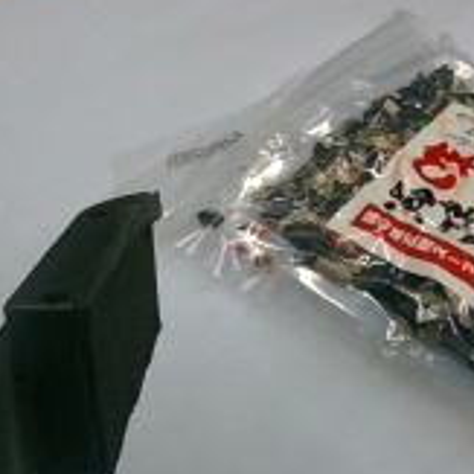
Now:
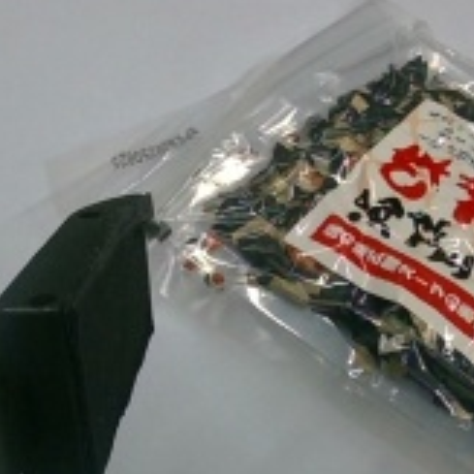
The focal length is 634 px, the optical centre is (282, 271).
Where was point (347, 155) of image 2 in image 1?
[381, 152]
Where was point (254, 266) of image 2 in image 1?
[300, 248]
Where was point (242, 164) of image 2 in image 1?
[286, 161]
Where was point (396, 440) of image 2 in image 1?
[434, 402]
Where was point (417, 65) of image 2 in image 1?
[443, 72]
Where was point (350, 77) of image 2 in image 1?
[382, 83]
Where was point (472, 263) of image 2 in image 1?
out of view
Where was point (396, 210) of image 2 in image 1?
[429, 199]
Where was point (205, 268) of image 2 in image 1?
[254, 251]
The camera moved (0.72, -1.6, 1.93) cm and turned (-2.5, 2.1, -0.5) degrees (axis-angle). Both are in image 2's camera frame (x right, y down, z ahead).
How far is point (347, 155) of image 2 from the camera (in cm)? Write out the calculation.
Same point in image 1: (381, 152)
Lens distortion: small
Corrected for the turn = (381, 152) rotated by (2.5, -2.1, 0.5) degrees = (359, 125)
Shift in y = 125 - 155 = -30 px
Pixels from centre = 125 - 271 = -146 px
Depth = (focal length · move down - pixels from centre · move ahead) / shift = (634 · (-1.6) - (-146) · 1.93) / (-30) = (-1014.4 - (-281.78)) / (-30) = -732.62 / (-30) = 24.4 cm
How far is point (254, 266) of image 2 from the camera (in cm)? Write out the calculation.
Same point in image 1: (300, 248)
Lens distortion: small
Corrected for the turn = (300, 248) rotated by (2.5, -2.1, 0.5) degrees = (277, 220)
Shift in y = 220 - 266 = -46 px
Pixels from centre = 220 - 271 = -51 px
Depth = (focal length · move down - pixels from centre · move ahead) / shift = (634 · (-1.6) - (-51) · 1.93) / (-46) = (-1014.4 - (-98.43)) / (-46) = -915.97 / (-46) = 19.9 cm
